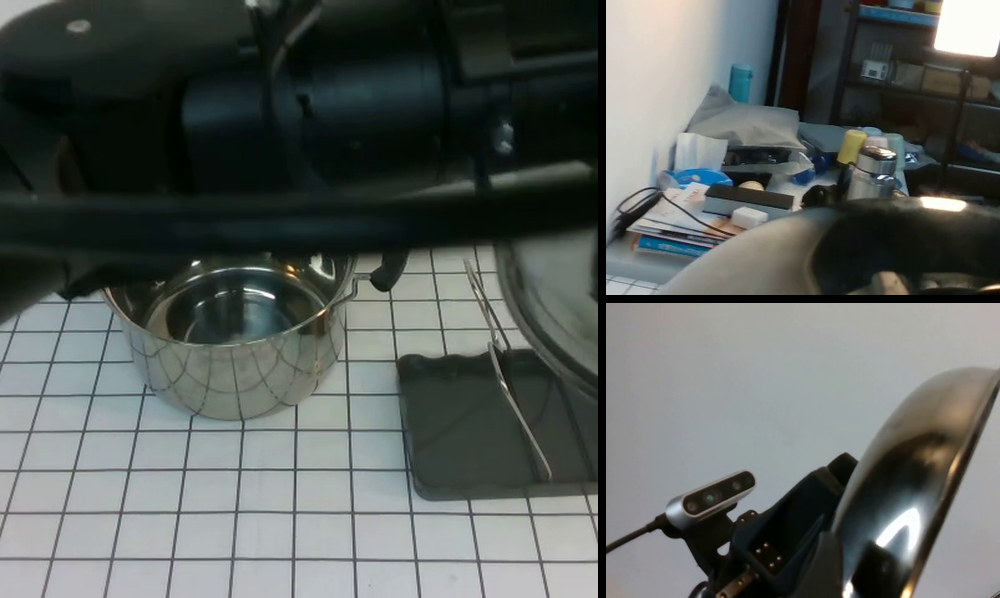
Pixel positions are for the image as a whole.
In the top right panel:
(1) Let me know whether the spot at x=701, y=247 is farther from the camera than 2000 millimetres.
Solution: no
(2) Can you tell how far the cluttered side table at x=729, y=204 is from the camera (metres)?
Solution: Somewhere near 1.318 metres.
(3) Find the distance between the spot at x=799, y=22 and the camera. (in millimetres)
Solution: The depth is 3092 millimetres.
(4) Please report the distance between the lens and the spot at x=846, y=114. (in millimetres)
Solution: 3310 millimetres or so.
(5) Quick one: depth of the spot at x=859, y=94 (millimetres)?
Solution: Roughly 3282 millimetres.
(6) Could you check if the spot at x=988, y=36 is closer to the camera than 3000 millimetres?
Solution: yes
